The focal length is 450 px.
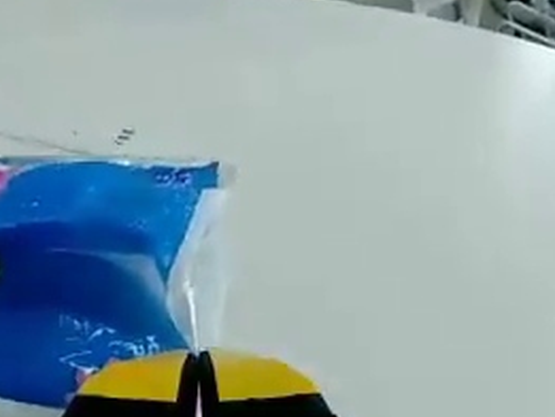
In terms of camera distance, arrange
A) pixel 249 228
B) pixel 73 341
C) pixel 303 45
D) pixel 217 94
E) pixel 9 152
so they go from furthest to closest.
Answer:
pixel 303 45, pixel 217 94, pixel 9 152, pixel 249 228, pixel 73 341

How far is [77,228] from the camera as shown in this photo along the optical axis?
0.427 ft

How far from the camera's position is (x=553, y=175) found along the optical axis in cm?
43.5

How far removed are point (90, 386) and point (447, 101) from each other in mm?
542

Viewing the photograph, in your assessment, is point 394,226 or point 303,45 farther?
point 303,45

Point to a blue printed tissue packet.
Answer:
(28, 281)

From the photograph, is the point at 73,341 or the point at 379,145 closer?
the point at 73,341

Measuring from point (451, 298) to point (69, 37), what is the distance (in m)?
0.616

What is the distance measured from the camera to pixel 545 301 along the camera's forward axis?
0.305 m

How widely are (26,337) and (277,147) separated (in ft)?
1.034

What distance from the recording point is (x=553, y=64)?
0.728 metres

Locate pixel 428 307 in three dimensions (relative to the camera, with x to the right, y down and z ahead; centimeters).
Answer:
(10.5, 6.9, 29.5)

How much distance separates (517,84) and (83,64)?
2.102ft

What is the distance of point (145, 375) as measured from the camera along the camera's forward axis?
0.096m

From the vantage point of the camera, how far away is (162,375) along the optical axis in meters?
0.097

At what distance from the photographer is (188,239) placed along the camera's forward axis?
0.138 metres

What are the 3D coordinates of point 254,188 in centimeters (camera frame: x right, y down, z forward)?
(-1.9, -1.6, 36.9)

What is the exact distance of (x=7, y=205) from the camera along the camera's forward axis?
0.135 metres
